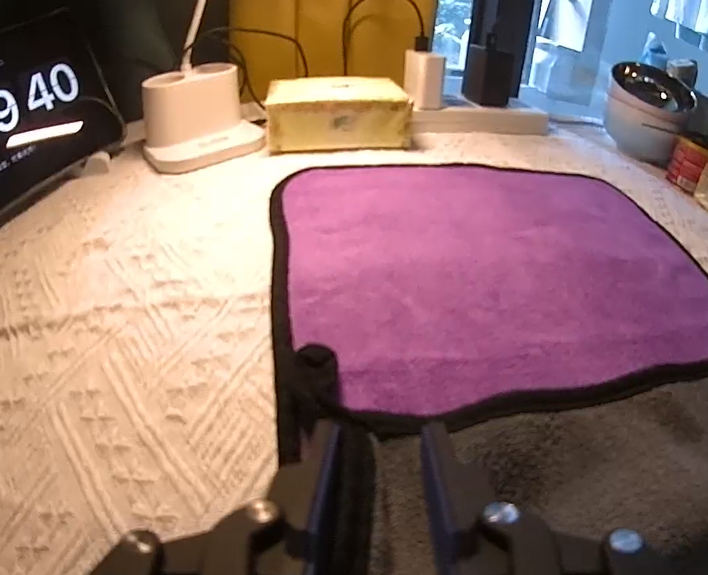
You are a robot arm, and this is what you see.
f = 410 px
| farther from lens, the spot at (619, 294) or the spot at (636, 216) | The spot at (636, 216) |
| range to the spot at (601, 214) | 27 centimetres |
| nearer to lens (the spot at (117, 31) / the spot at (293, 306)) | The spot at (293, 306) |
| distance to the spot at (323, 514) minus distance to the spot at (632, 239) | -17 centimetres |
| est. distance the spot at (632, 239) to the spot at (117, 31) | 51 centimetres |
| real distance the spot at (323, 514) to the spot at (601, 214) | 29 centimetres |
